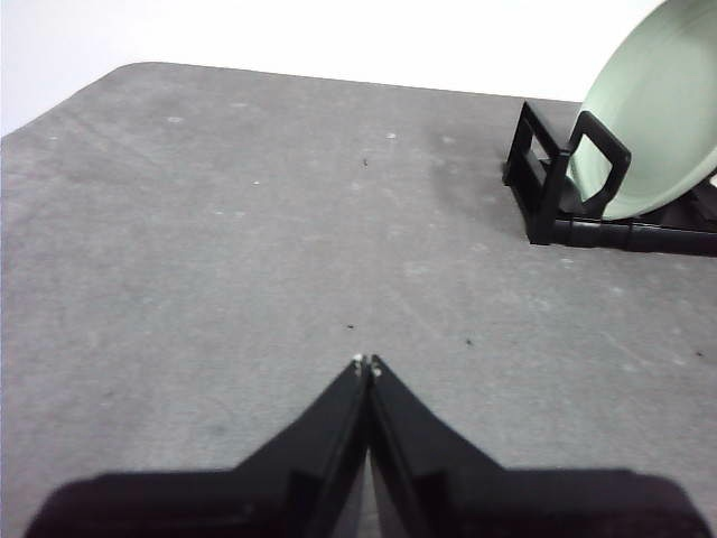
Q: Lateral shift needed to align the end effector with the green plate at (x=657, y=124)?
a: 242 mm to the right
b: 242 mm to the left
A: a
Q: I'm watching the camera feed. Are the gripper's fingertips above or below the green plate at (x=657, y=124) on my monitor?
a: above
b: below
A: b
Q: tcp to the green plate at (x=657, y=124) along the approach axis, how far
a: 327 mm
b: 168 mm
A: a
